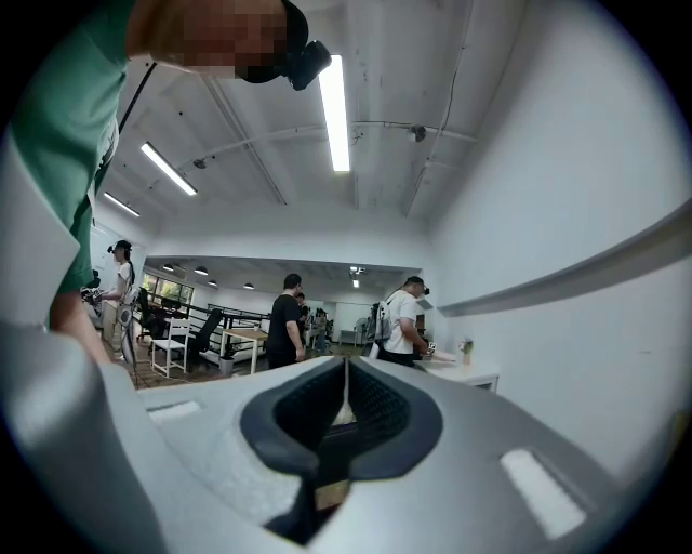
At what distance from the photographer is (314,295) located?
17.305 feet

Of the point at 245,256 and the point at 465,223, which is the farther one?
the point at 245,256

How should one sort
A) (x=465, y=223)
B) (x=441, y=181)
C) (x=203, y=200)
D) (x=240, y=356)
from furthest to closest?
(x=203, y=200) → (x=240, y=356) → (x=441, y=181) → (x=465, y=223)

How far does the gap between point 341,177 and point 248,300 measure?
457.8 cm

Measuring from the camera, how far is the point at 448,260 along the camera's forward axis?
2105mm

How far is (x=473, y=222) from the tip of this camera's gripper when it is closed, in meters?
2.101

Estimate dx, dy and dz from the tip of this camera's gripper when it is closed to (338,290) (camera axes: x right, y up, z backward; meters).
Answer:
(-0.274, -0.451, -5.173)

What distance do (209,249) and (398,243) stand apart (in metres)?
4.049

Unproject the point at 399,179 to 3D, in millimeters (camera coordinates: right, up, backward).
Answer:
(842, 1560, -2348)

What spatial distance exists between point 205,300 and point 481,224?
7.487 meters

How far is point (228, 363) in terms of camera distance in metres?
2.084

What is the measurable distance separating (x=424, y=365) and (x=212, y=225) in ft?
16.277

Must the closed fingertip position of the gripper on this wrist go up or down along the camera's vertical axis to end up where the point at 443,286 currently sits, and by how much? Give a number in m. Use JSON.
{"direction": "down", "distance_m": 0.110}

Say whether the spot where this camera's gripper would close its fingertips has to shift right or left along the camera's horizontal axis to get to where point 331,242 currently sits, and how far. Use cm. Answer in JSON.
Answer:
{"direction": "left", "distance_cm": 28.4}

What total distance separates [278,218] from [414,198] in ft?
8.591

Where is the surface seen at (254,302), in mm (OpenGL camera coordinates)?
(-2979, -875, -4761)

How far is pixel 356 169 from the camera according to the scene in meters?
2.181

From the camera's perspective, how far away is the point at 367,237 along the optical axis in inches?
113.14

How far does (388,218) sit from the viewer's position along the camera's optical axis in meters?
2.970

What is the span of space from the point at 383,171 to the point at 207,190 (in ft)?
12.753

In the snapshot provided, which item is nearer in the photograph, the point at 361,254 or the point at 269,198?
the point at 361,254

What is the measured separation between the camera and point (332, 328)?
5325mm

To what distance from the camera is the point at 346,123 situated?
1190 mm

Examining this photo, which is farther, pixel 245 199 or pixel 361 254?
pixel 245 199

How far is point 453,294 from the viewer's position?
1896mm

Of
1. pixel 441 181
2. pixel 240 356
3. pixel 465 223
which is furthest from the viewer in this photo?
pixel 240 356

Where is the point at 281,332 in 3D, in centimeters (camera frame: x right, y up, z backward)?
(-70.5, -61.6, -161.5)
